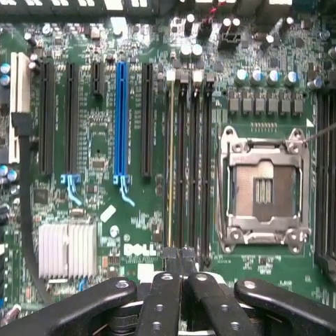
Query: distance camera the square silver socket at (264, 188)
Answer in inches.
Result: Depth: 8.8 in.
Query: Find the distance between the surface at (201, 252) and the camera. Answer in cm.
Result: Approximately 22.1 cm.
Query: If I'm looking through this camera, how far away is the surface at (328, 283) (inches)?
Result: The surface at (328, 283) sits about 8.9 in away.
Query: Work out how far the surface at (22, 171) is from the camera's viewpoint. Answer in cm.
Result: The camera is 21.1 cm from the surface at (22, 171).
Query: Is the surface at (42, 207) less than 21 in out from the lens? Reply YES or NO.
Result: YES.
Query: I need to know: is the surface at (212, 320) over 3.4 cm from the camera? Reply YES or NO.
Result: YES.
